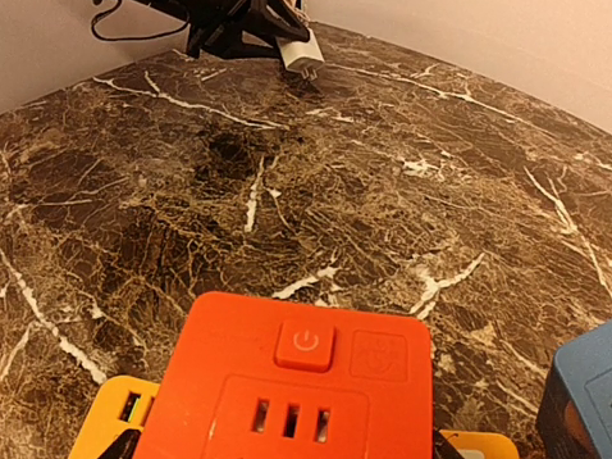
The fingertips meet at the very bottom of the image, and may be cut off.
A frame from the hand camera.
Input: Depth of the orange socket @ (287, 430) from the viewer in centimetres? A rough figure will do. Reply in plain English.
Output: It's about 8cm away.
